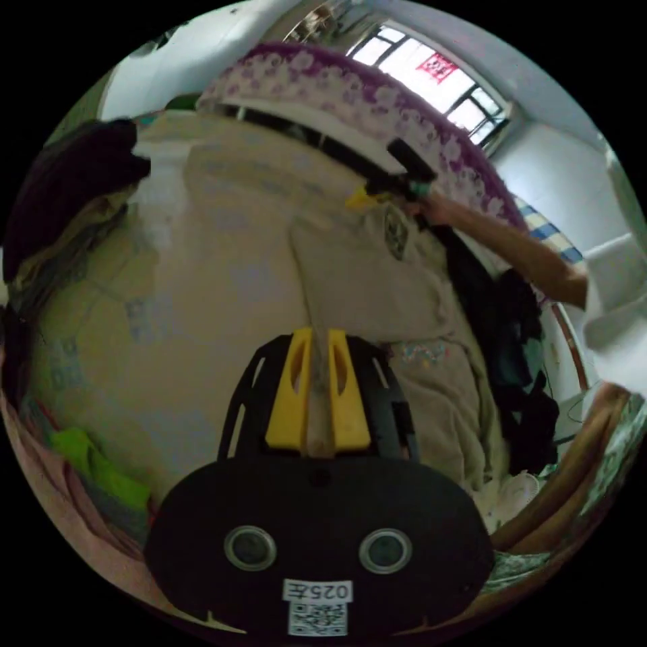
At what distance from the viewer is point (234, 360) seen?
214 millimetres

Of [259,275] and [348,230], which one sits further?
[348,230]

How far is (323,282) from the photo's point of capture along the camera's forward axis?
33.8 centimetres

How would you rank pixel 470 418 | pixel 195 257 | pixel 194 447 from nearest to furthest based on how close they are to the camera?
pixel 194 447 < pixel 195 257 < pixel 470 418

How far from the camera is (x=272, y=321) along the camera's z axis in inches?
10.30

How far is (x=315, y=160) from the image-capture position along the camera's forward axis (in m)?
0.521

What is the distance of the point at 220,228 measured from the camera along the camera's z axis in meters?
0.292

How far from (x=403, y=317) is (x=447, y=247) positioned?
0.749 meters

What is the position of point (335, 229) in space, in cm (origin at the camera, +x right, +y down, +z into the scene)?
(2.3, -26.5, 45.9)

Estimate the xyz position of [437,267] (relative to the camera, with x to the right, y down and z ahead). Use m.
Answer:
(0.508, -0.289, 0.758)

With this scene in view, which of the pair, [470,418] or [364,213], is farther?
[364,213]

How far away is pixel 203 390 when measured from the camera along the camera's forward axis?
0.181 meters

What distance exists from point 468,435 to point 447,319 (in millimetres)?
338

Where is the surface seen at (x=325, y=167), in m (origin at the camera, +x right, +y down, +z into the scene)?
(-0.007, -0.587, 0.536)

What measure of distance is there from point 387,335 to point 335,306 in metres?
0.111

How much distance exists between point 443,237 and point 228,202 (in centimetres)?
94.3

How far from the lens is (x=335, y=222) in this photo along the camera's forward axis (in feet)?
1.569

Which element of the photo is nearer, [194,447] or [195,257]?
[194,447]

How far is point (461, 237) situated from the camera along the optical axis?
0.670m

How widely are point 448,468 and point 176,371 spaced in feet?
1.482

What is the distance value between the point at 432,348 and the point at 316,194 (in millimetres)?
552

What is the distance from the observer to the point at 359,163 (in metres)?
0.563

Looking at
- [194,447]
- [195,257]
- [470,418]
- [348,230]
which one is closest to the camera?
[194,447]
